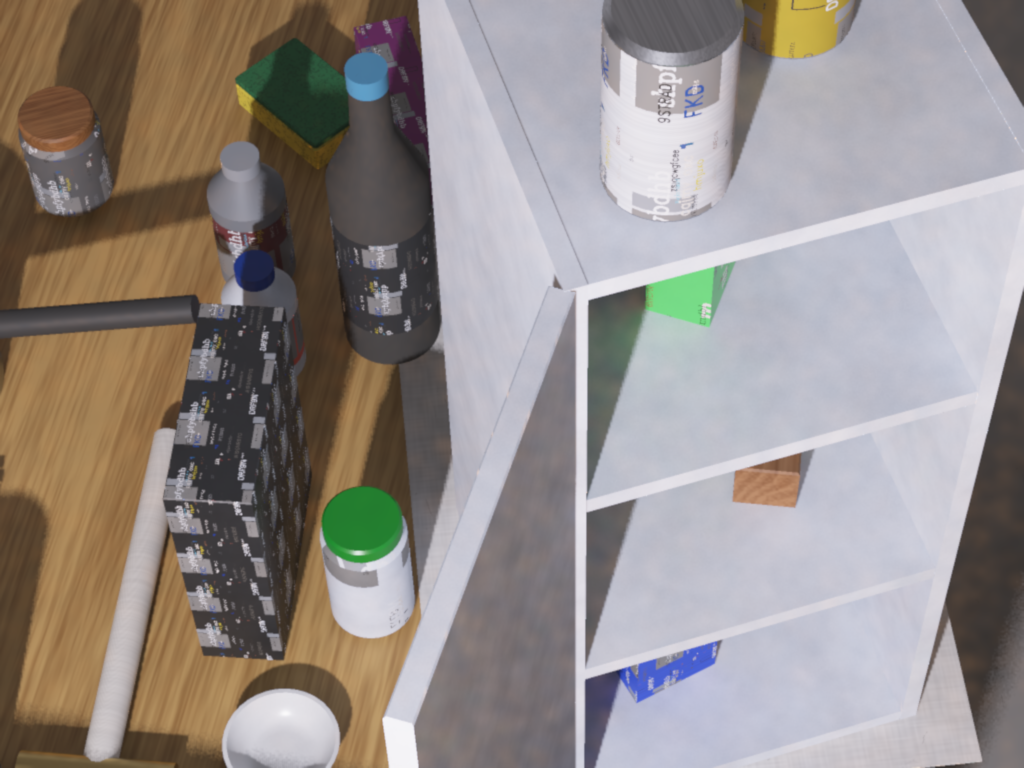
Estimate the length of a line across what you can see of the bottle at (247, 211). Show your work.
True span: about 5.9 cm
Edge pixels: (211, 217), (287, 206)
Span in pixels = sqrt((287 - 211)^2 + (217 - 206)^2) = 77 px
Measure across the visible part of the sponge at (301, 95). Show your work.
True span: about 7.4 cm
Edge pixels: (272, 131), (328, 65)
Span in pixels = sqrt((328 - 272)^2 + (131 - 65)^2) = 87 px
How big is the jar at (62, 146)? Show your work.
True span: about 10.9 cm
Edge pixels: (48, 87), (80, 215)
Span in pixels = sqrt((80 - 48)^2 + (215 - 87)^2) = 132 px
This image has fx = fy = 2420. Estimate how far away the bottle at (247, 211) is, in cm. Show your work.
Distance = focal length * true span / span in pixels = 2420 * 5.9 / 77 = 185.4 cm
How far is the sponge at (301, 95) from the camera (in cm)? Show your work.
Distance = focal length * true span / span in pixels = 2420 * 7.4 / 87 = 205.8 cm
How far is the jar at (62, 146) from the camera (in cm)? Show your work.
Distance = focal length * true span / span in pixels = 2420 * 10.9 / 132 = 199.8 cm
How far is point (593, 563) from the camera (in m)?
1.551
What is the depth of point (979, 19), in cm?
333.4
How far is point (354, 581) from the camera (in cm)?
169.2
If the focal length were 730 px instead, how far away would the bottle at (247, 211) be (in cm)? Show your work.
Distance = focal length * true span / span in pixels = 730 * 5.9 / 77 = 55.9 cm
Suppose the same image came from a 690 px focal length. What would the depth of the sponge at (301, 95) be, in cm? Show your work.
Distance = focal length * true span / span in pixels = 690 * 7.4 / 87 = 58.7 cm
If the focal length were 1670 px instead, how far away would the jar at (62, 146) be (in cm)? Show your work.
Distance = focal length * true span / span in pixels = 1670 * 10.9 / 132 = 137.9 cm
